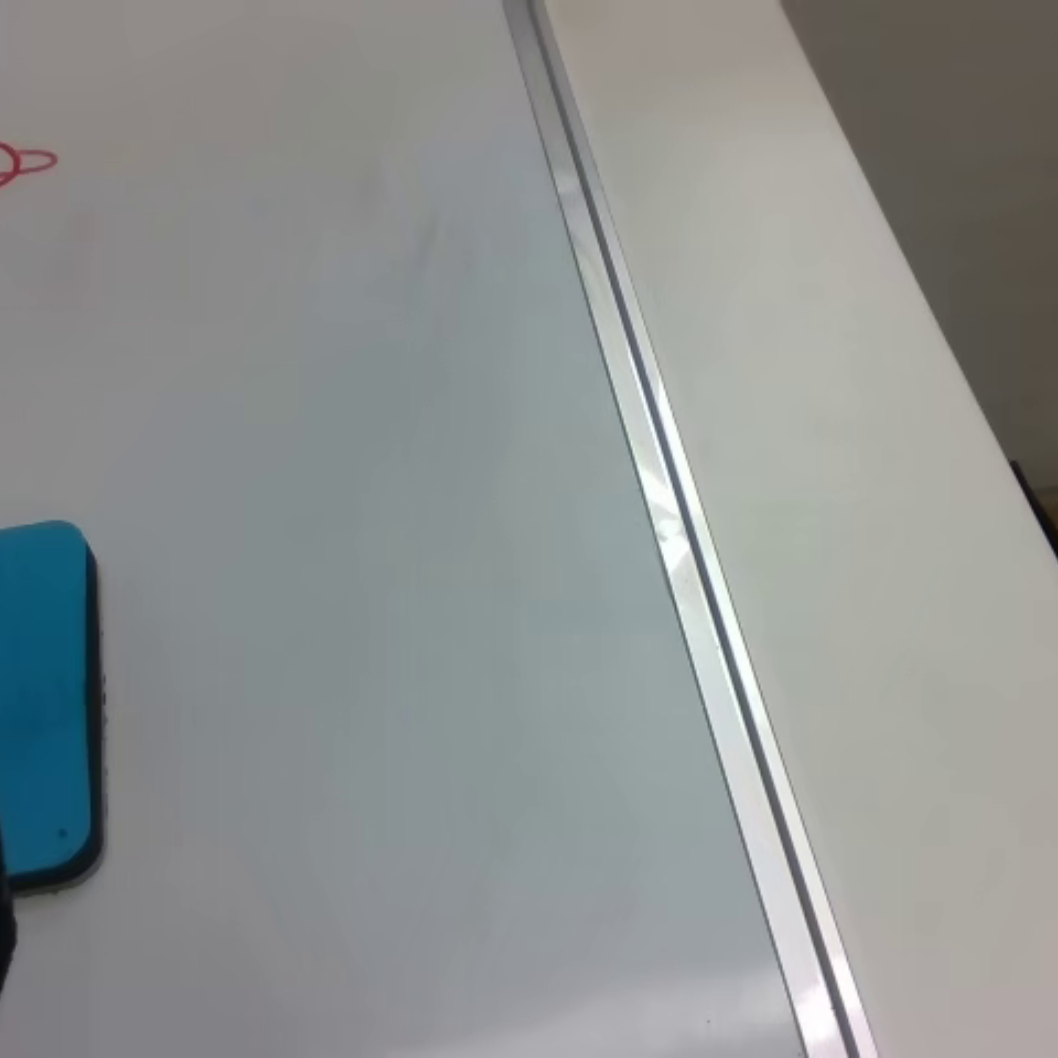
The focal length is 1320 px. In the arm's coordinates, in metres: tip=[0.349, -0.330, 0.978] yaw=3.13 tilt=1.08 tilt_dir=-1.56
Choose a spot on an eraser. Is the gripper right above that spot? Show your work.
Eraser: pixel (5, 695)
Spot straight below the gripper: below the picture
Offset right in the picture ≈ -0.169 m
Offset up in the picture ≈ 0.166 m
Picture right, in the arm's axes = (cos(yaw), sin(yaw)) = (cos(3.13), sin(3.13)) = (-1.000, 0.012)
Picture up, in the arm's axes = (-sin(yaw), cos(yaw)) = (-0.012, -1.000)
Move = offset right × picture right + offset up × picture up = -0.169 × (-1.000, 0.012) + 0.166 × (-0.012, -1.000) = (0.167, -0.168) m
New position = tip + move = (0.349, -0.330) + (0.167, -0.168) = (0.516, -0.498) m
Length of the move = √(0.167² + (-0.168)²) = 0.237 m
Lined up (within 0.02 m)? 0.237 ≥ 0.02, so no
